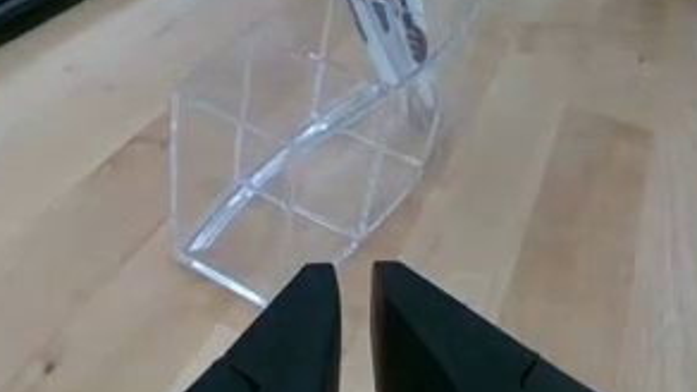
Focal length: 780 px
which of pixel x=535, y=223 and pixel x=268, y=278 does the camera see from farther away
Pixel x=535, y=223
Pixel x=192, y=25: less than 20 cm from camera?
No
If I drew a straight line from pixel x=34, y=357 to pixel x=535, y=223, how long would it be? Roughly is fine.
Roughly 23 cm
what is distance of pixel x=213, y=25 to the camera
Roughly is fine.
Roughly 47 cm
